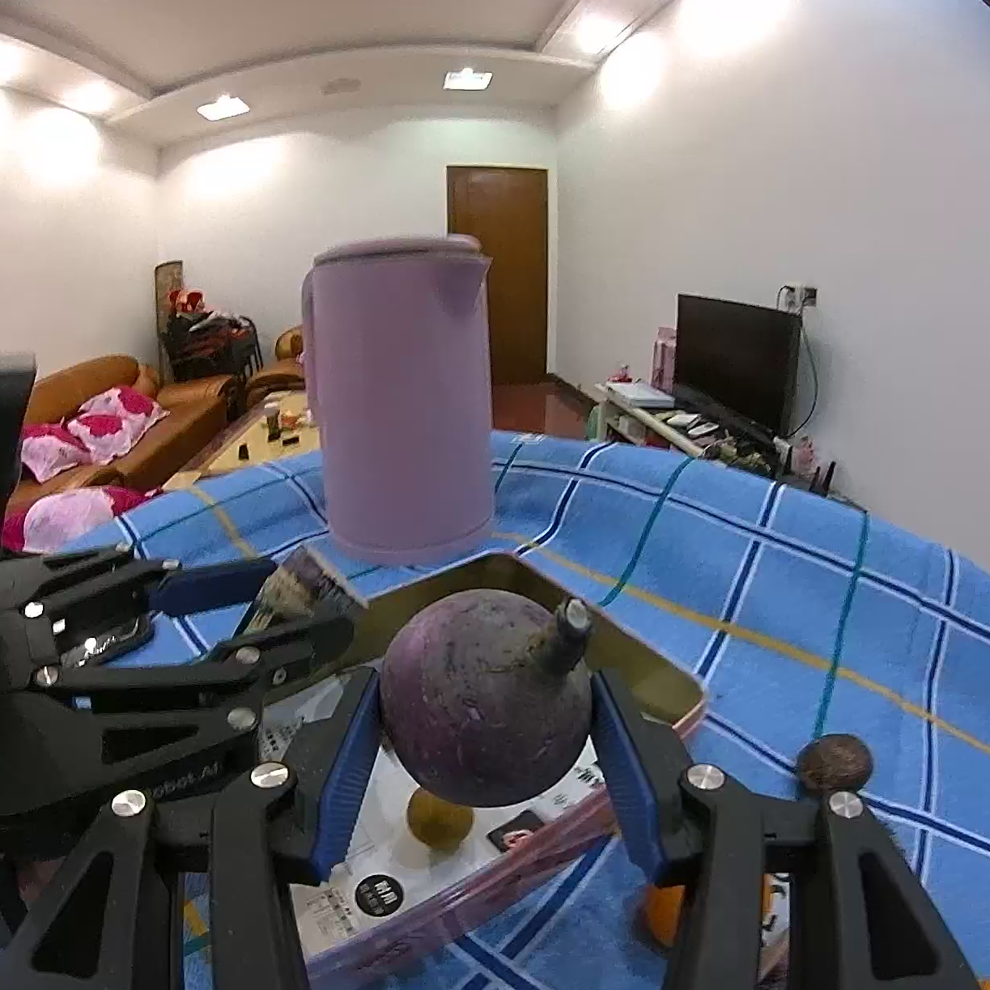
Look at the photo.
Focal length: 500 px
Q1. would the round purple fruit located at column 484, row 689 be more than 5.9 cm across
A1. no

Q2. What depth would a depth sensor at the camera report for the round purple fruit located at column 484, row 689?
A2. around 9.4 cm

